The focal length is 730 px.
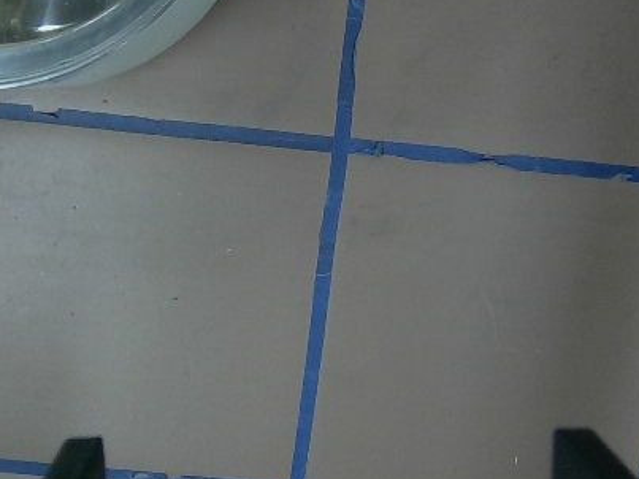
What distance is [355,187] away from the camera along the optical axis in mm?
460

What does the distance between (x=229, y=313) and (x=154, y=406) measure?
8.2cm

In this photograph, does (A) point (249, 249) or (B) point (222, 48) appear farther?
(A) point (249, 249)

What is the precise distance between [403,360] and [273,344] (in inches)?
3.39

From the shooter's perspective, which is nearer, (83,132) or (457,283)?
(83,132)

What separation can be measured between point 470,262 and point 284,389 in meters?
0.147

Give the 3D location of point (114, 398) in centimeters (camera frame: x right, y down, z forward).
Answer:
(-13.5, 10.5, 48.6)

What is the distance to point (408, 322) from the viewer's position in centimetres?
48.6

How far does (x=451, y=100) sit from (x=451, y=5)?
0.057 metres

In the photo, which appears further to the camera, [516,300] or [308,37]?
[516,300]

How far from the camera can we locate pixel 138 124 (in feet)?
1.442

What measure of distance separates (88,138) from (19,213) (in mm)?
65

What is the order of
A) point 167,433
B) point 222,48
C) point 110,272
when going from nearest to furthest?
1. point 222,48
2. point 110,272
3. point 167,433

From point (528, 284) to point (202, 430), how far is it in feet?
0.770

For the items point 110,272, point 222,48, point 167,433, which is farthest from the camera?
point 167,433

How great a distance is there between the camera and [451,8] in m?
0.435

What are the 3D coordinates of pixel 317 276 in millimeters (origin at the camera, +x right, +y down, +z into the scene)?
(-1, 24, 474)

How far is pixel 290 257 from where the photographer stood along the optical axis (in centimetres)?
46.9

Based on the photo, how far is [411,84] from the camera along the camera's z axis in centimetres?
44.5

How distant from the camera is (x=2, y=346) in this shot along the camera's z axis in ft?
1.548

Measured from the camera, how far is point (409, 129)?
45.2 cm

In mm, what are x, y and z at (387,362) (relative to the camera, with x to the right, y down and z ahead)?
(44, 80, 493)

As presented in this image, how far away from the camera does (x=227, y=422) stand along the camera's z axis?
49.6 cm
